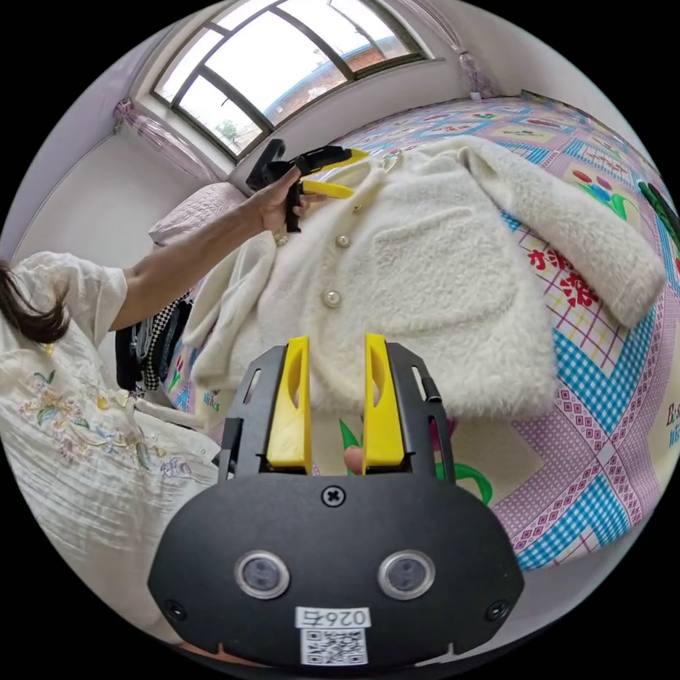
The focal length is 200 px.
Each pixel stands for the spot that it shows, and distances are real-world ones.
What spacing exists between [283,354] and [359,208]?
0.355 m

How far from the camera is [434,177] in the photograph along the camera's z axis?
0.784 feet

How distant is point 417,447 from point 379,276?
0.679 ft

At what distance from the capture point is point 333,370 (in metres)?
0.214

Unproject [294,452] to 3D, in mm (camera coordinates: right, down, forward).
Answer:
(-16, 38, 61)

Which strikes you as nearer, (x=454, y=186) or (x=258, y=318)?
(x=454, y=186)

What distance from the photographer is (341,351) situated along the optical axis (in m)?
0.220

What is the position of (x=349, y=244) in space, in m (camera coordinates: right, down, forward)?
(0.014, -0.147, 0.293)

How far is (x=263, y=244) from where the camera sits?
17.04 inches

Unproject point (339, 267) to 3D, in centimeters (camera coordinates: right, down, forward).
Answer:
(-0.1, -10.4, 28.1)

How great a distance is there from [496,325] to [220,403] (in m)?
0.444

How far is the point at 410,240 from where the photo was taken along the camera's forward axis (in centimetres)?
22.7

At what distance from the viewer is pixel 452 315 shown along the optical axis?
16.6cm

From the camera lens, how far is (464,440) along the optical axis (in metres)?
0.137

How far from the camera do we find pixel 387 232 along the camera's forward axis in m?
0.254

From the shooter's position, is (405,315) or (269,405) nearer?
(269,405)

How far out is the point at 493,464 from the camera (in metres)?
0.116

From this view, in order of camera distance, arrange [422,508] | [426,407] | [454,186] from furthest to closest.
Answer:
[454,186] > [426,407] > [422,508]

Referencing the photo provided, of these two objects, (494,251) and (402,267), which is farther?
(402,267)

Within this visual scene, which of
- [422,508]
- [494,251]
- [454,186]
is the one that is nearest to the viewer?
[422,508]

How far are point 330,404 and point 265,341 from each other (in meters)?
0.157

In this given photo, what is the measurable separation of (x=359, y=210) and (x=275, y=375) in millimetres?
361

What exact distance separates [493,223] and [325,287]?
0.230 metres
